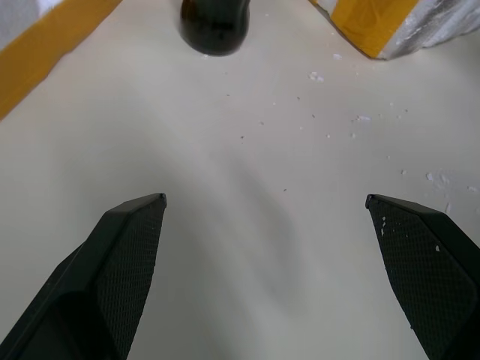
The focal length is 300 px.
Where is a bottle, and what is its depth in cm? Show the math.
Location: (214, 24)
Endpoints: (181, 27), (247, 27)
Size in the image = 247 - 181 = 66 px
True size: about 5.3 cm
Distance = focal length * true size / size in the image = 300 * 5.3 / 66 = 24.1 cm
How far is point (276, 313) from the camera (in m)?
0.16
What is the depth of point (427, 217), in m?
0.07
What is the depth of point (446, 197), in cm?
22.8
